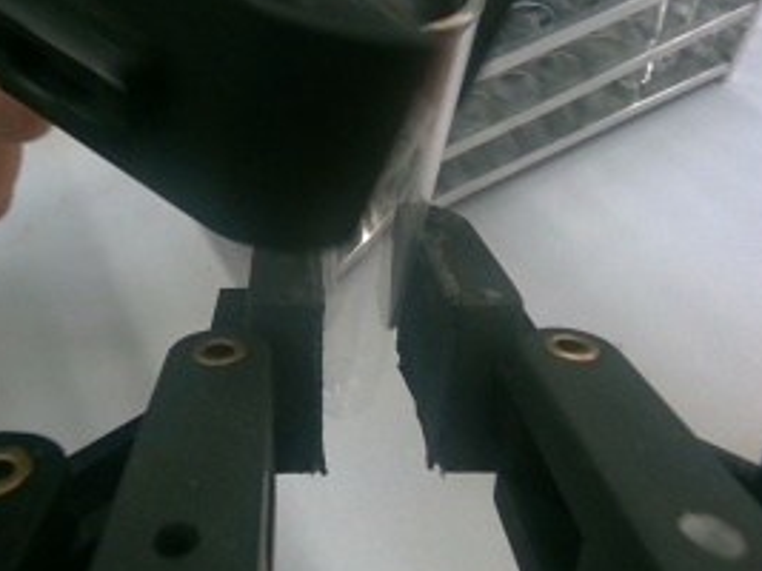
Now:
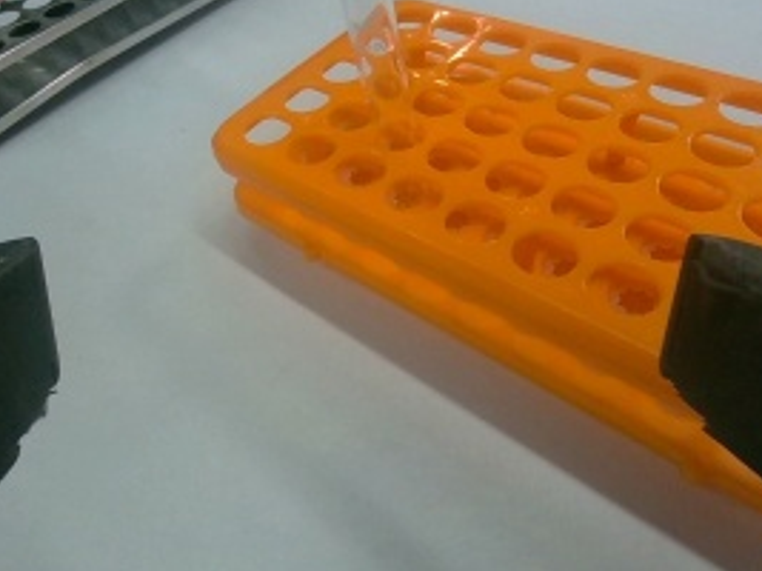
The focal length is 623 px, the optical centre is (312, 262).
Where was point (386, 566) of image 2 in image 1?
out of view
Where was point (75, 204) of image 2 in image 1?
hidden
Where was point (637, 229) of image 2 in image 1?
out of view
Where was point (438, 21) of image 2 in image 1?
out of view
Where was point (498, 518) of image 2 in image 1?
out of view
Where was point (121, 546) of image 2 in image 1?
out of view
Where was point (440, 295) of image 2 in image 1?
out of view
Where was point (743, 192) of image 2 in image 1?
out of view
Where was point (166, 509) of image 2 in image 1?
out of view
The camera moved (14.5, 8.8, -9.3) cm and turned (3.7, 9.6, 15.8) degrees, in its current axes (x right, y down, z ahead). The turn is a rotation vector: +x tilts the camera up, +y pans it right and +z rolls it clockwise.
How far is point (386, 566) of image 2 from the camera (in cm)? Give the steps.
In image 1: out of view, so can't triangulate
Depth by eye ≈ 17.1 cm
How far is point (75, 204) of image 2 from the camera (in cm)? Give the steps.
In image 1: hidden, so can't triangulate
Depth by eye ≈ 29.8 cm
